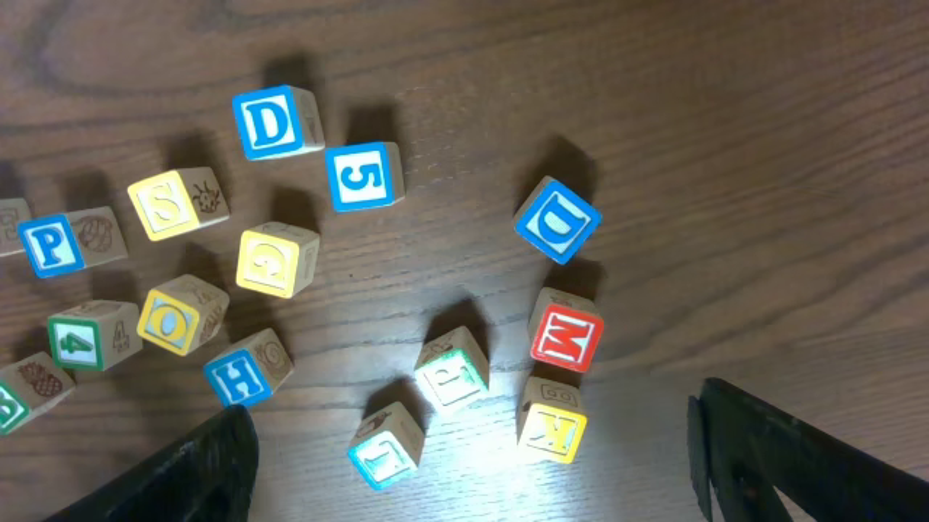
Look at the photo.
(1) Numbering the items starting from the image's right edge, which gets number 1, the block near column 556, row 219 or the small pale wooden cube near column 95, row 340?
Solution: the block
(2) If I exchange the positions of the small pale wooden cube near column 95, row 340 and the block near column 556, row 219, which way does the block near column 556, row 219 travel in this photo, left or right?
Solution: left
